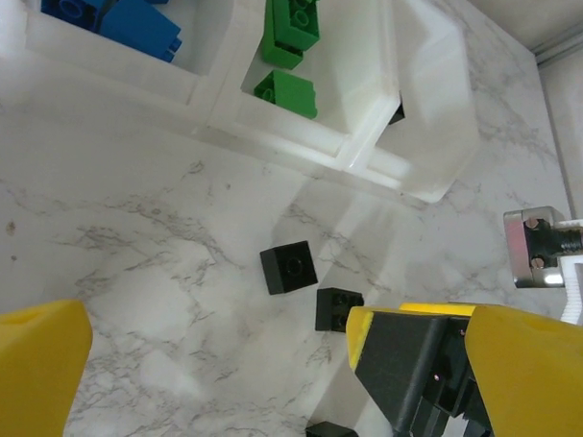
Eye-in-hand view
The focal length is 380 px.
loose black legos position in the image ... 288,266
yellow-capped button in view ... Nope.
